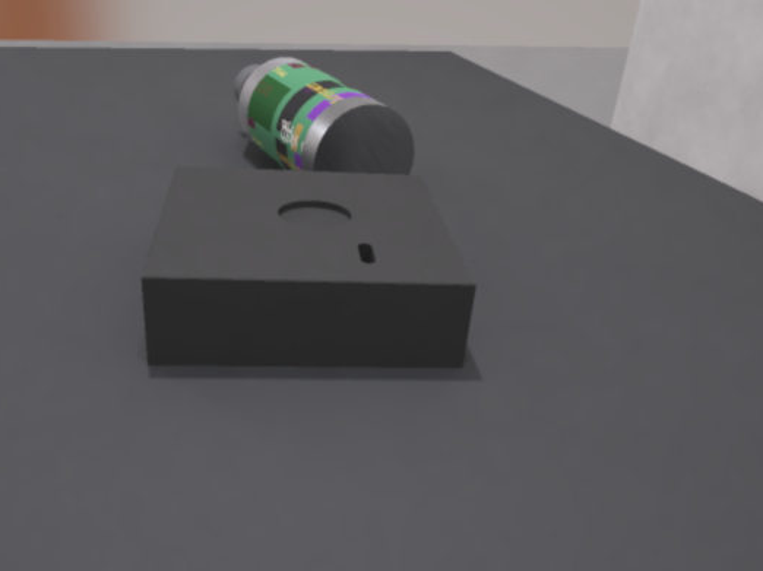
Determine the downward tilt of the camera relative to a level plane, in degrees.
26
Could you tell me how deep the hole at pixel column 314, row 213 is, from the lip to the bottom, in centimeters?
0.3
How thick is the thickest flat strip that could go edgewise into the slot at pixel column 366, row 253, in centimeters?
0.6
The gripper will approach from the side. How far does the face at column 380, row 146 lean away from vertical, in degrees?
0
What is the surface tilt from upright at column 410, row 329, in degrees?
0
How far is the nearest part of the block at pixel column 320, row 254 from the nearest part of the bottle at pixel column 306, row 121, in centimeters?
2.5
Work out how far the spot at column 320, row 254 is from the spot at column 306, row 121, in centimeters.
14.2
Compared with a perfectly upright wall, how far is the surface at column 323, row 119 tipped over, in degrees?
45
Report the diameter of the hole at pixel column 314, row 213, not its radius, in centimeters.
3.0
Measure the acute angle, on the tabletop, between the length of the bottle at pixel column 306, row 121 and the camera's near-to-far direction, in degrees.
31
